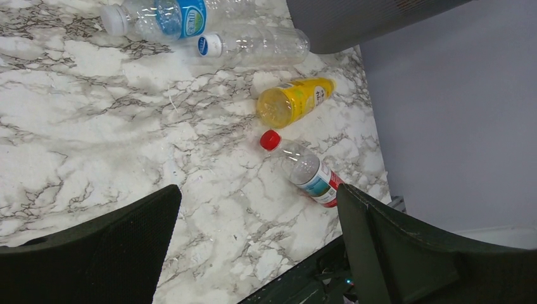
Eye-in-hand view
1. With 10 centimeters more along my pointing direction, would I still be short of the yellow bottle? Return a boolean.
True
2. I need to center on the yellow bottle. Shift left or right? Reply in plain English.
Right, that's it.
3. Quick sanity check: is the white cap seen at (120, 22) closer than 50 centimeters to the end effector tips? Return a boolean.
True
